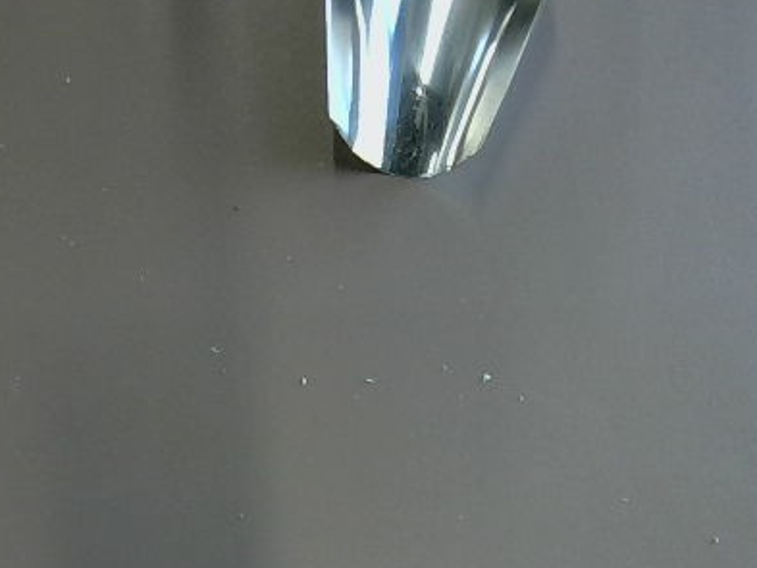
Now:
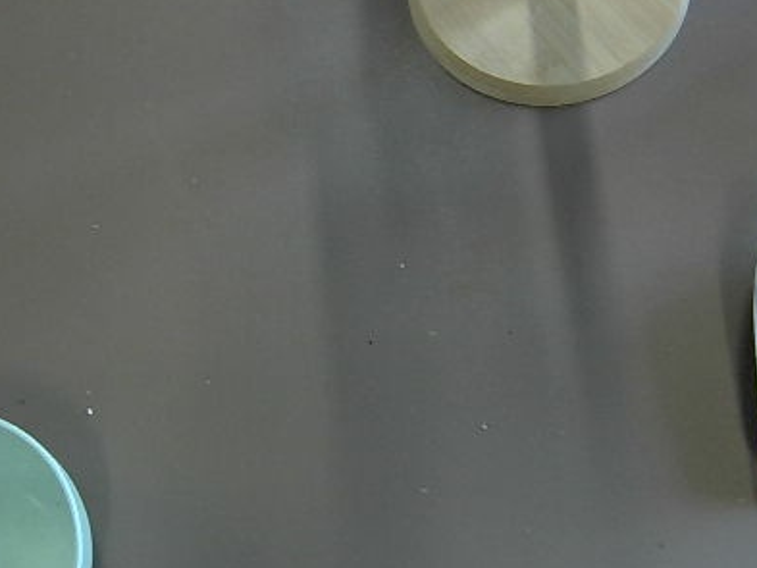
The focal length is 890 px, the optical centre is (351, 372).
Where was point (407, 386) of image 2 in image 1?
out of view
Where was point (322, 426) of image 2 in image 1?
out of view
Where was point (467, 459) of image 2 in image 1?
[48, 114]
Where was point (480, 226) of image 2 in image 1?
out of view
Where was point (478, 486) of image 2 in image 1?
[58, 142]
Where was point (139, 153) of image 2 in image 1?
out of view
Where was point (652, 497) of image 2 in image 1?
[232, 160]
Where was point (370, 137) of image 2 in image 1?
out of view
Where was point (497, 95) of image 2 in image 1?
out of view
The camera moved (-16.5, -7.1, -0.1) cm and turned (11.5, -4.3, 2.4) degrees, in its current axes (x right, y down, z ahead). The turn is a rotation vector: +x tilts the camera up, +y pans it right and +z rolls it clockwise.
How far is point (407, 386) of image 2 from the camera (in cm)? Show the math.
Match in image 1: out of view, so can't triangulate
Estimated depth ≈ 44.2 cm
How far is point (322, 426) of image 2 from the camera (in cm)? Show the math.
Match in image 1: out of view, so can't triangulate
Estimated depth ≈ 44.2 cm
